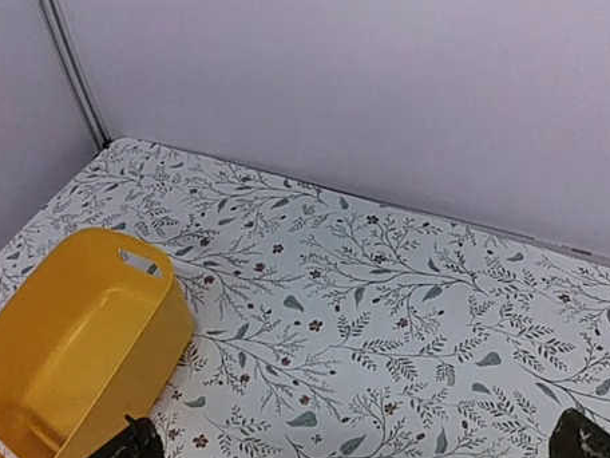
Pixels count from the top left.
**Question:** Estimate how far the spot at (6, 110) lies from the spot at (480, 268) in the physical scene.
a) 159.3 cm
b) 87.6 cm
**Answer:** b

**Question:** How far does the spot at (36, 322) lie from the point of view of this shot?
a) 92.9 cm
b) 53.6 cm
**Answer:** b

**Question:** Does the spot at (539, 340) fall at a range of less than 100 cm from the camera?
a) Yes
b) No
**Answer:** a

